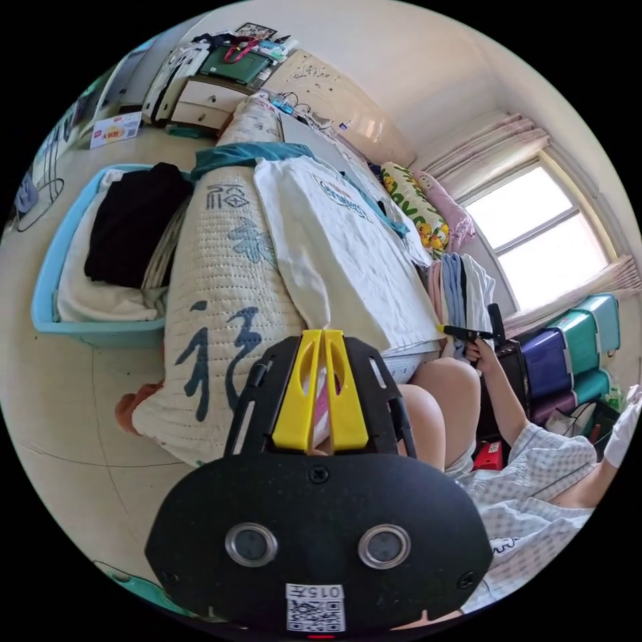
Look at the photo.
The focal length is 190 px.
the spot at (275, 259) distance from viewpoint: 20.3 centimeters
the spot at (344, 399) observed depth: 7.5 centimeters
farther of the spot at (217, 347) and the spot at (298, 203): the spot at (298, 203)
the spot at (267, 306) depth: 17.4 centimeters
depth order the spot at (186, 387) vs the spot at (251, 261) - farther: the spot at (251, 261)
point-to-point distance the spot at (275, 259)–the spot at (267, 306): 6.5 centimeters
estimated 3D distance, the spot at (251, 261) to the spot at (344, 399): 17.2 centimeters
